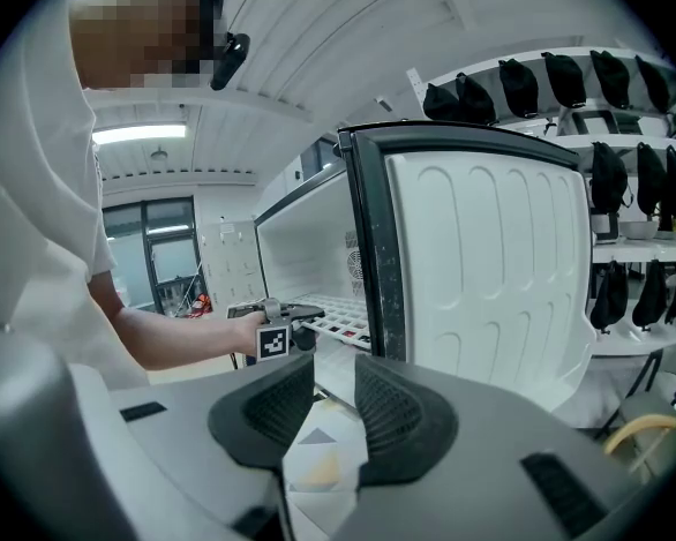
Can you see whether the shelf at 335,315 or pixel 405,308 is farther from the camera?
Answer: The shelf at 335,315.
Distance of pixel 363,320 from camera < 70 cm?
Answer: Yes.
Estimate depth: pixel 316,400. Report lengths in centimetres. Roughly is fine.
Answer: 37 cm.
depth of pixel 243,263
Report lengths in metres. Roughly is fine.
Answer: 2.52 m.
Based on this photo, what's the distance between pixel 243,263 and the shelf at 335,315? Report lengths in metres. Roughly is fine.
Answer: 2.60 m.
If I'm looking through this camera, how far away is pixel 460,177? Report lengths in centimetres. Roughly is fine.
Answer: 15 cm.
